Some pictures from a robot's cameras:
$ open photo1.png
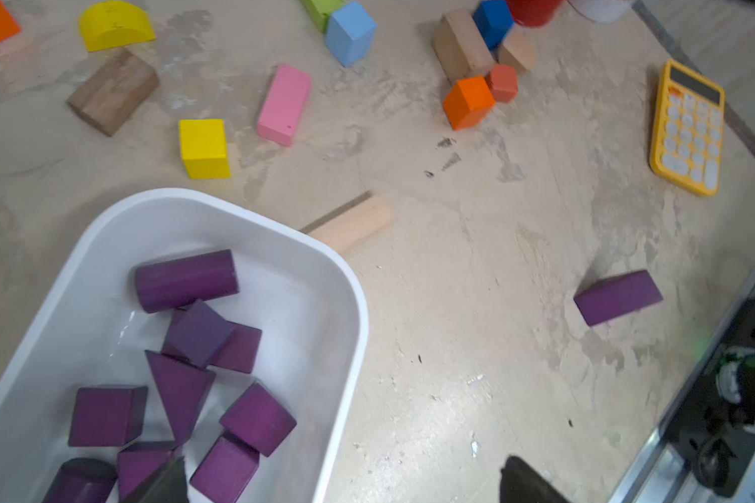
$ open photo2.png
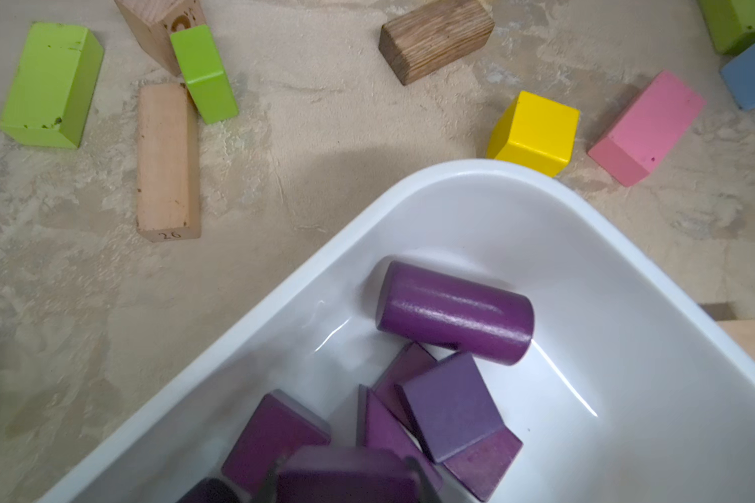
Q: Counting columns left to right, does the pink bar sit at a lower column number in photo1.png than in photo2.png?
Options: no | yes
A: yes
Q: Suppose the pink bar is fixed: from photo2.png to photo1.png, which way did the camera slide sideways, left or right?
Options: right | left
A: right
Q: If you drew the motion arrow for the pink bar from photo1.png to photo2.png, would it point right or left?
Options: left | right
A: right
